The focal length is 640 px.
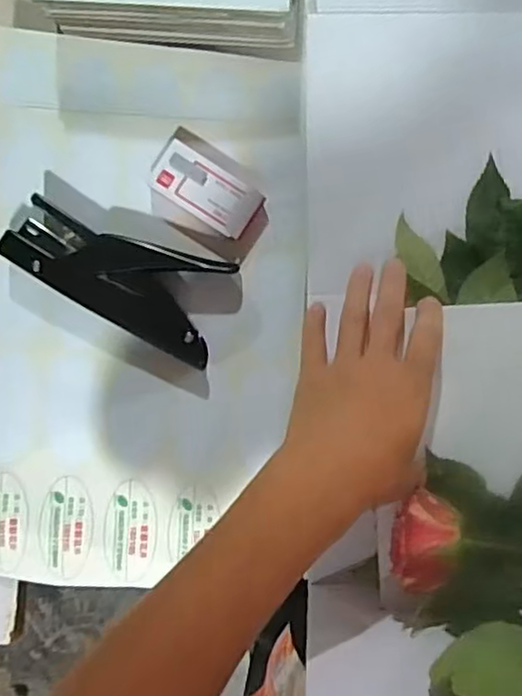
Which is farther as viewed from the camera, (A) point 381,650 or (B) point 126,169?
(B) point 126,169

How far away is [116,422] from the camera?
455 millimetres

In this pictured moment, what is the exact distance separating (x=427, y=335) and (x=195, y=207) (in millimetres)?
188

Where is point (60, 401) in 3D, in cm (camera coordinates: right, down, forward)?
(-13.7, 3.6, 46.3)

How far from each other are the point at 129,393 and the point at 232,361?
0.073 m

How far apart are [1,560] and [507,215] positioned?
41.2 centimetres

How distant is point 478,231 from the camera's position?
405 millimetres

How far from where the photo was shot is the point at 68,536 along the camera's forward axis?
460 mm

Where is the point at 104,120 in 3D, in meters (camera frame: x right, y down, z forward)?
(-0.109, -0.161, 0.463)

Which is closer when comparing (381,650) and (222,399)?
(381,650)

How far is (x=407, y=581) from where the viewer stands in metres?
0.323

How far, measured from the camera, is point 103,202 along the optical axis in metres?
0.458

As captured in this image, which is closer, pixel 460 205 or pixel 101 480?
pixel 460 205

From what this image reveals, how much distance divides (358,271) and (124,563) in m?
0.256

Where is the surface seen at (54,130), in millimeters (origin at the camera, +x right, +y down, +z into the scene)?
(-142, -152, 462)

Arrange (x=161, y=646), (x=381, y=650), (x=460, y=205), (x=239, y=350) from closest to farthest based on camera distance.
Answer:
1. (x=161, y=646)
2. (x=381, y=650)
3. (x=460, y=205)
4. (x=239, y=350)

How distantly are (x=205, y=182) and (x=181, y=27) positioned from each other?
0.326 ft

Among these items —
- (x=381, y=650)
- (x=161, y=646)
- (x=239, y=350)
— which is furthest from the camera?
(x=239, y=350)

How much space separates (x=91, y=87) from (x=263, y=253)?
0.552 ft

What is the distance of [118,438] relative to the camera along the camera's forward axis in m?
0.454

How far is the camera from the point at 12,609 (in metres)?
0.484

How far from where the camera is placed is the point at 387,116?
420mm

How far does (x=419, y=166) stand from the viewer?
1.374 ft
